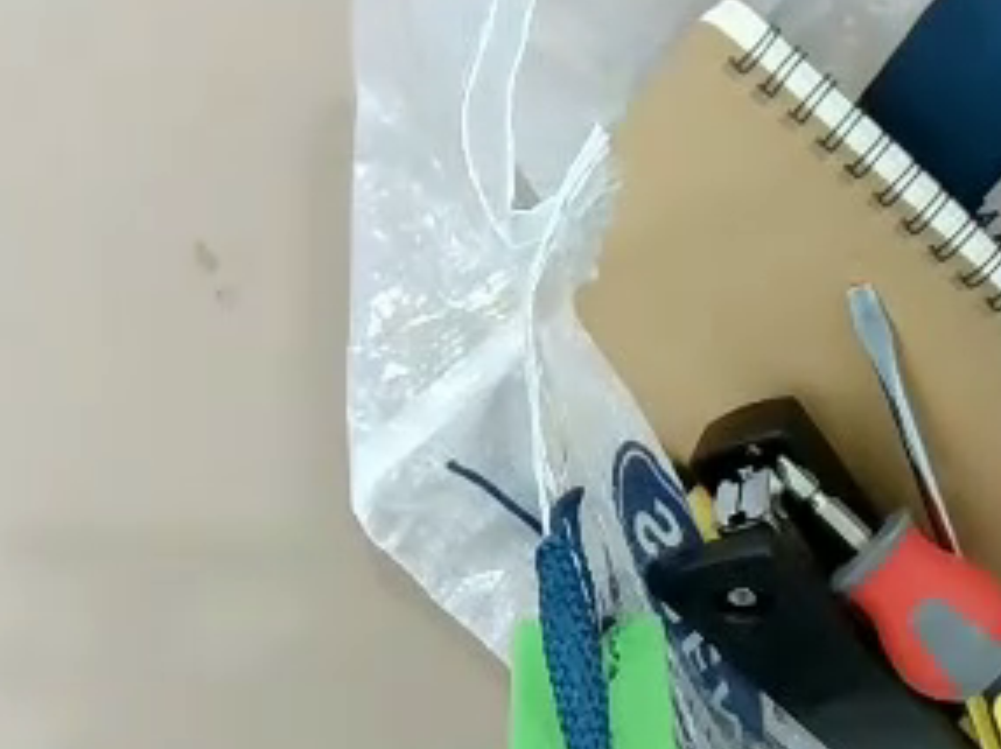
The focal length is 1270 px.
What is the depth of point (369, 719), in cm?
35.7
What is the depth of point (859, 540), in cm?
25.5
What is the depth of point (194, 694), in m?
0.35
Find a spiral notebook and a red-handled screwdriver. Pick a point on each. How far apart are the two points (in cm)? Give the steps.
Spiral notebook: pixel (768, 197), depth ≈ 24.1 cm
Red-handled screwdriver: pixel (946, 624), depth ≈ 24.5 cm
Gap across the image ≈ 9.1 cm
Depth gap = 24.5 − 24.1 = 0.4 cm
Total distance = √(gap across the image² + depth gap²) = √(9.1² + 0.4²) = 9.1 cm
